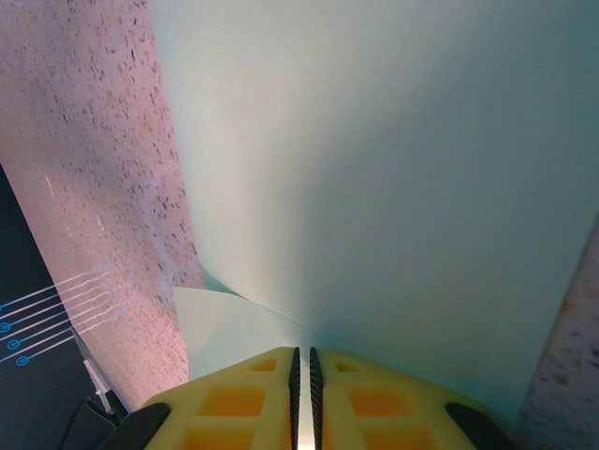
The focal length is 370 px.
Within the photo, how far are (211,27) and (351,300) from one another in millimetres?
66

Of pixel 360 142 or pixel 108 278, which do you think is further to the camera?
pixel 108 278

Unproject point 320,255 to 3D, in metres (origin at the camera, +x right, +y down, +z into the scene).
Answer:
(0.004, 0.006, 0.080)

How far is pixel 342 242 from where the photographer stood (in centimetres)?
7.4

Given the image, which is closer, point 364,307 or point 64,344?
point 364,307

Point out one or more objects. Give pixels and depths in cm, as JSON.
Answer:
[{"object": "paper", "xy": [374, 168], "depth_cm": 6.1}]

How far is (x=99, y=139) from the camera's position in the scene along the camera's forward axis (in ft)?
0.528

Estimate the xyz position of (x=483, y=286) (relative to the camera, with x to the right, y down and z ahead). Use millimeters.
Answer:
(28, 9, 55)

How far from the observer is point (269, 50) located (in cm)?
6.9

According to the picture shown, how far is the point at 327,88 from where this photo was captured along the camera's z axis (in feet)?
0.205

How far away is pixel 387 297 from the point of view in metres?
0.070

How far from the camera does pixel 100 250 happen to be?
244 mm

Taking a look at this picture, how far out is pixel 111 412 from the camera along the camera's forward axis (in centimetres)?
51.2

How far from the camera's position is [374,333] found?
0.076 meters

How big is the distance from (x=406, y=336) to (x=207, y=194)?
0.220 ft

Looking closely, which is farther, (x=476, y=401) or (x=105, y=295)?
(x=105, y=295)

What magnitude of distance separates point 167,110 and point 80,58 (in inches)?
2.67

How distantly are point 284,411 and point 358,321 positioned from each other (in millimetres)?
25
